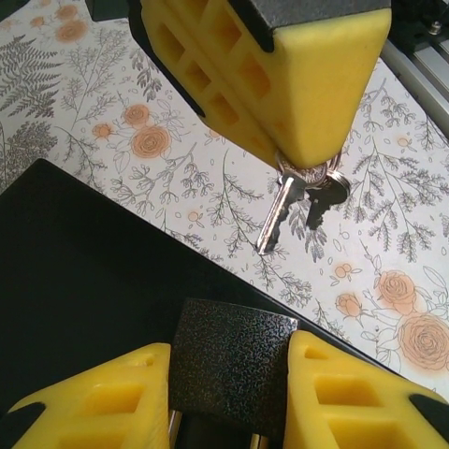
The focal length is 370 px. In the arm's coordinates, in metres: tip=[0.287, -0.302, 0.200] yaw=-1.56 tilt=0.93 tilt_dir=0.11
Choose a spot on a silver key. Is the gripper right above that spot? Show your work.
Silver key: pixel (295, 180)
Spot straight below the gripper: (225, 358)
Gap right in the image: about 0.021 m
Gap up in the image: about 0.045 m
Image right, in the arm's axes = (cos(yaw), sin(yaw)) = (cos(-1.56), sin(-1.56)) = (0.011, -1.000)
Image up, in the arm's axes = (-sin(yaw), cos(yaw)) = (1.000, 0.011)
Move = gap right * image right + gap up * image up = 0.021 * (0.011, -1.000) + 0.045 * (1.000, 0.011) = (0.045, -0.021) m
Target = tip + move = (0.287, -0.302) + (0.045, -0.021) = (0.332, -0.323) m
Distance to move = sqrt(0.045^2 + (-0.021)^2) = 0.050 m
Lined up (within 0.02 m)? 0.050 >= 0.02, so no
